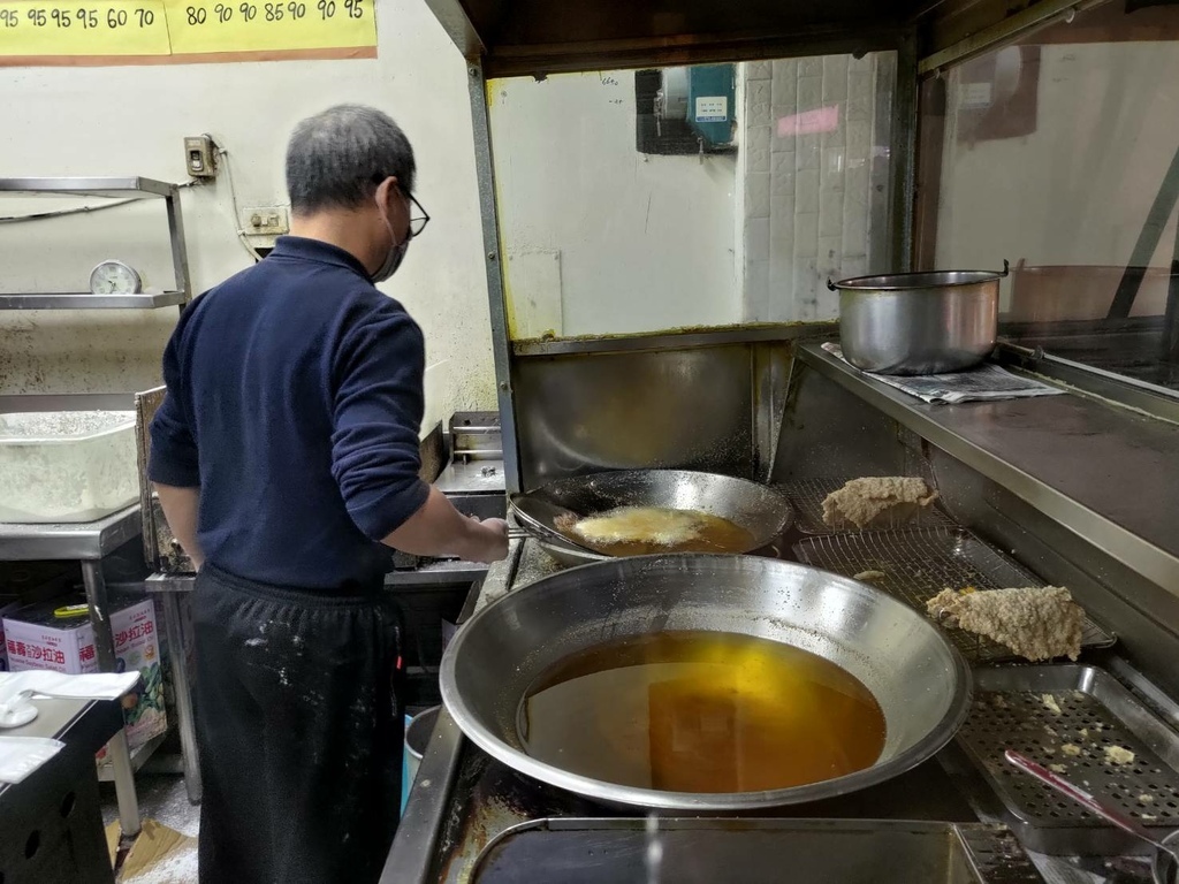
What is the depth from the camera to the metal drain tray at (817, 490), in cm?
165.8
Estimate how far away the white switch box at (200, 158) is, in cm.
269.5
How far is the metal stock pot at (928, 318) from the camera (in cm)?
134.9
